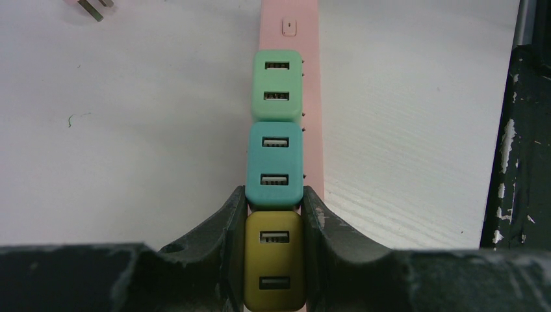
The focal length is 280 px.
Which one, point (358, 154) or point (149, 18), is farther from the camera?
point (149, 18)

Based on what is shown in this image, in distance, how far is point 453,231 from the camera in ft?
0.628

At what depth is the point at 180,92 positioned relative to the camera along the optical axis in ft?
0.723

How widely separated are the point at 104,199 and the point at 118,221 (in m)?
0.019

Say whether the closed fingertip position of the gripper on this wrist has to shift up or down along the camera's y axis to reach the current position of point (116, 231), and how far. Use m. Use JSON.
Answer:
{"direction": "down", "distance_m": 0.031}

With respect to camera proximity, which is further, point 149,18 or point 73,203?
point 149,18

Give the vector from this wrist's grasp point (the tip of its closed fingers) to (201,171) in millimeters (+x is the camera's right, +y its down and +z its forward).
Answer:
(-54, -8, 51)

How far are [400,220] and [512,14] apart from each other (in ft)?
0.743

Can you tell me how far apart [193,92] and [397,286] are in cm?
21.4

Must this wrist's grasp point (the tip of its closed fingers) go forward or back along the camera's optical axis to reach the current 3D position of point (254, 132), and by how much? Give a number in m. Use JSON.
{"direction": "back", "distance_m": 0.018}

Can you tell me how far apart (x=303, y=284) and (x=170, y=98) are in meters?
0.172

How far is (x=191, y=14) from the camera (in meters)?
0.246

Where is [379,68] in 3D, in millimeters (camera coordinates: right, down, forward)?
(83, -73, 233)

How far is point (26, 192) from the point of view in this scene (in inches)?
7.56

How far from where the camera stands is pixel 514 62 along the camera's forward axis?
0.782 feet

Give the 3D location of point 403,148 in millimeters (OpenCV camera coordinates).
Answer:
(92, -6, 210)

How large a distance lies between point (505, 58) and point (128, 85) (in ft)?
1.039

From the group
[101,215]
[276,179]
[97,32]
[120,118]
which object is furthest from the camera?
[97,32]

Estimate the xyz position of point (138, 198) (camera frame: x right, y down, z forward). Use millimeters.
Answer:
(-97, 29, 193)

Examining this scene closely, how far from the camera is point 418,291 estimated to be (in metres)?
0.032

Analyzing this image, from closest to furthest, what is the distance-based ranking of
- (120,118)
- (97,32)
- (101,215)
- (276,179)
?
(276,179)
(101,215)
(120,118)
(97,32)

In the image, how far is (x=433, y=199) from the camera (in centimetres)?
19.8

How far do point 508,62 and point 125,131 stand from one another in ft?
1.047

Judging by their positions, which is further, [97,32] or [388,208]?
[97,32]

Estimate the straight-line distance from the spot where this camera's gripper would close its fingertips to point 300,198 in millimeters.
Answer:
29

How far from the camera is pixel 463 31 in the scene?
248 millimetres

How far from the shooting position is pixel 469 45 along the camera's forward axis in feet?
0.797
